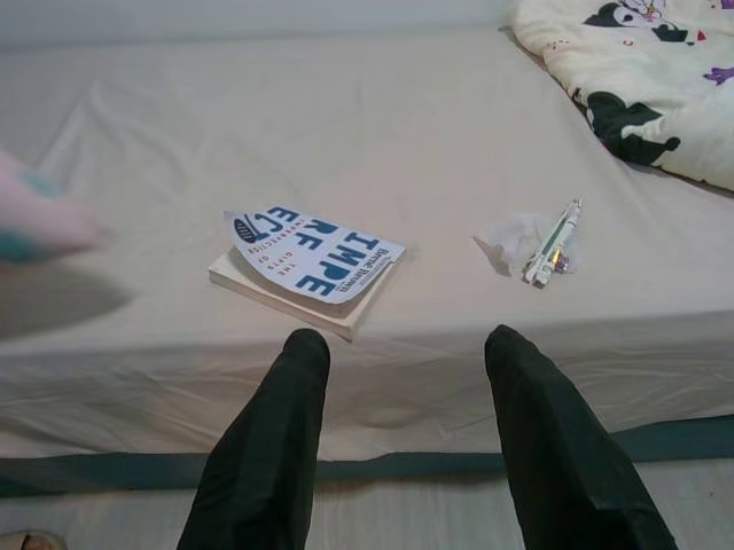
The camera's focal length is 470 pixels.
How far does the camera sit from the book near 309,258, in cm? 54.9 centimeters
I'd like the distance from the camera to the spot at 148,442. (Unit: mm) 622 millimeters
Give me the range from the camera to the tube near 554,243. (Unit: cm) 56.6 centimeters
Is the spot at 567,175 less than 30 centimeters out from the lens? No
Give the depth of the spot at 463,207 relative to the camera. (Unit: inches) 24.8 inches
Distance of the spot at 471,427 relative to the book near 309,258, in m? 0.305 meters
